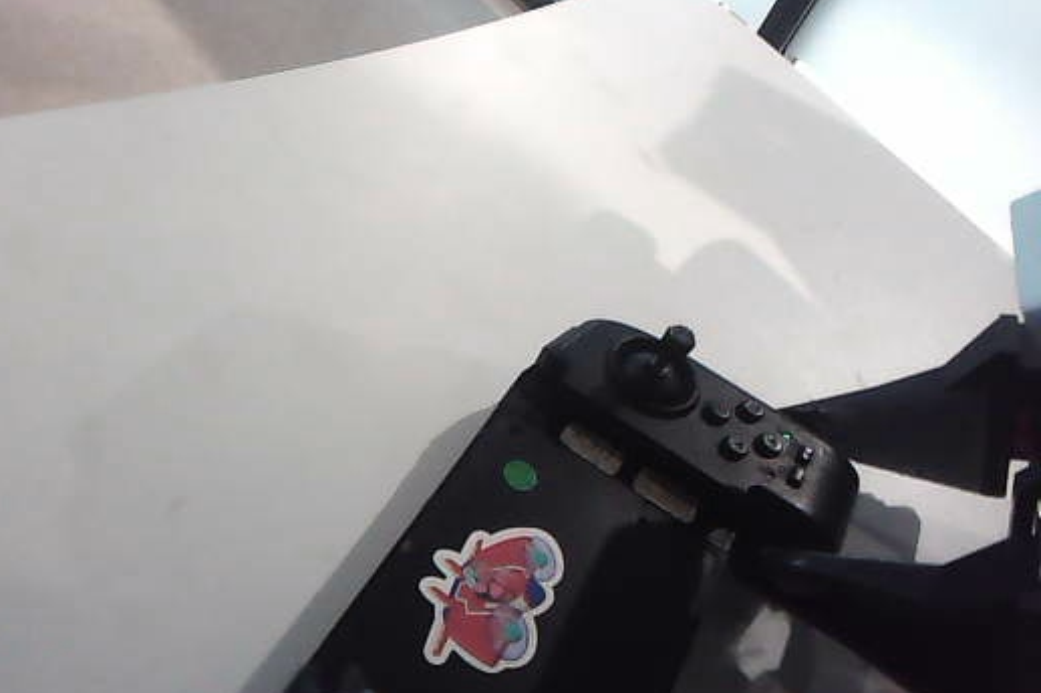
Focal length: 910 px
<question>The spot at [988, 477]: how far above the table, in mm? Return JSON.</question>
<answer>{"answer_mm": 36}</answer>
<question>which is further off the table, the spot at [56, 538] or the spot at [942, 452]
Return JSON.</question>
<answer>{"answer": "spot at [942, 452]"}</answer>
